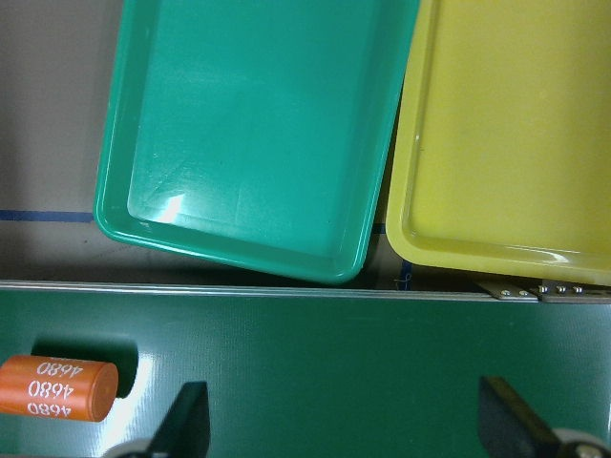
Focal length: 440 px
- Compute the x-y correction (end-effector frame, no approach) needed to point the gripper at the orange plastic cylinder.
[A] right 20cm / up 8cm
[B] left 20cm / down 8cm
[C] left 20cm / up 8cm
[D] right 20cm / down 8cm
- [B] left 20cm / down 8cm
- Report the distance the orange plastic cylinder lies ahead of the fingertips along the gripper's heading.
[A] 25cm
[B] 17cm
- [B] 17cm
